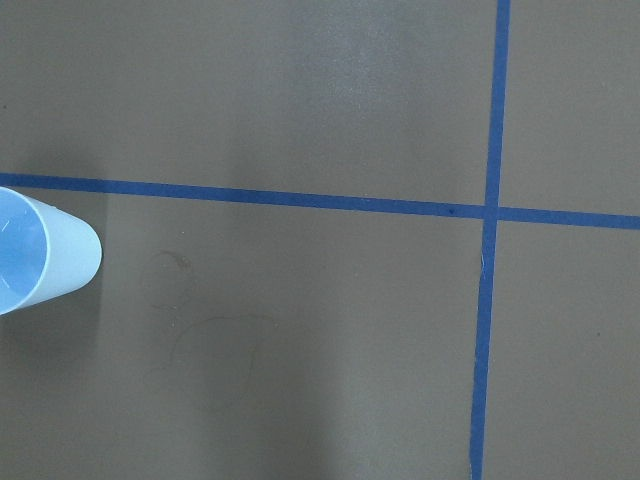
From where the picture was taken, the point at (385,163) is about 35.1 centimeters away.
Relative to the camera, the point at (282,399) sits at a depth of 34.5 centimeters.
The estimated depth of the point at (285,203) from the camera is 35.1 centimeters.
